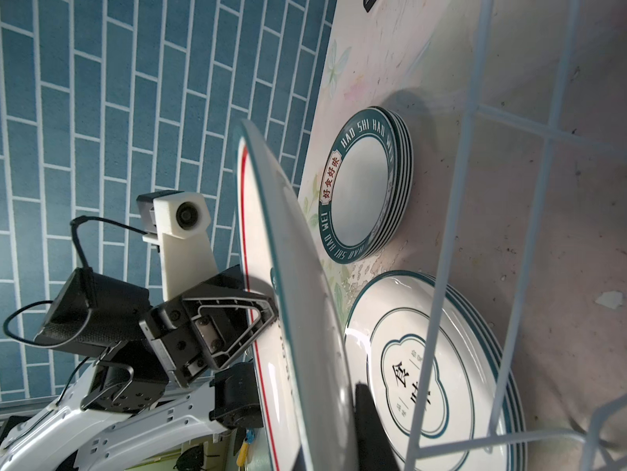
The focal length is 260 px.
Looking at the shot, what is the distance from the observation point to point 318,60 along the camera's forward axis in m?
0.630

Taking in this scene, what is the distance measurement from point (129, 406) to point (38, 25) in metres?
0.569

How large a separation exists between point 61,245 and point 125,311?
465 mm

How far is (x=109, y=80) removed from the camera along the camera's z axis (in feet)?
1.741

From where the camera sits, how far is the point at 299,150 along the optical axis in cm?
67.9

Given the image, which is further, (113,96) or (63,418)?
(113,96)

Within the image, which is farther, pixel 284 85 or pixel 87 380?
pixel 284 85

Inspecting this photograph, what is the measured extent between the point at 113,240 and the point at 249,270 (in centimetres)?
55.1

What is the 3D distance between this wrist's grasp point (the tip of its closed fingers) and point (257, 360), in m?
0.128

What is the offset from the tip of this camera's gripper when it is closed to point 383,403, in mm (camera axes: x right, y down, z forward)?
(66, 113, 178)

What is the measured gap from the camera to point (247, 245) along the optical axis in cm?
18.8

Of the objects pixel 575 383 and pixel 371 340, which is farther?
pixel 371 340

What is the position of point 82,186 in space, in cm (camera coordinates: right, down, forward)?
(-43.5, -8.6, 56.2)

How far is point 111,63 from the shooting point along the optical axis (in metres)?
0.525

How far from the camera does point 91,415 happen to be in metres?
0.290

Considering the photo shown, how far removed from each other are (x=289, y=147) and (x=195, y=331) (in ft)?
1.761

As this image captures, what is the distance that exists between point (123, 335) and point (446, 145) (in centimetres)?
34.2

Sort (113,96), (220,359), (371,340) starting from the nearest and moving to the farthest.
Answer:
(220,359) → (371,340) → (113,96)

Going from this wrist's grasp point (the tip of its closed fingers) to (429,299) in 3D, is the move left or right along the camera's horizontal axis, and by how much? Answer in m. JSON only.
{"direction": "right", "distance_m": 0.090}

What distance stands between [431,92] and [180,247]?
0.285 meters

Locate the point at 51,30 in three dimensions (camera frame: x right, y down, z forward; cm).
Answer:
(-41.7, -30.8, 49.2)

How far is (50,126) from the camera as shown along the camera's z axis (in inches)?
20.64

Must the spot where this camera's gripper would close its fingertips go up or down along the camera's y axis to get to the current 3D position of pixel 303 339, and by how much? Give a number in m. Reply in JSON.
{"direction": "up", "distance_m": 0.033}

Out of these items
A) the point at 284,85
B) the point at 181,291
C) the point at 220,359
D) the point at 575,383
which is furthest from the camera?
the point at 284,85

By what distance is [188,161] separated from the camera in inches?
23.91

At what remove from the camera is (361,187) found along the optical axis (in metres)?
0.349

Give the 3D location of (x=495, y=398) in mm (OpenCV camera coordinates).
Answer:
(111, 92, 145)
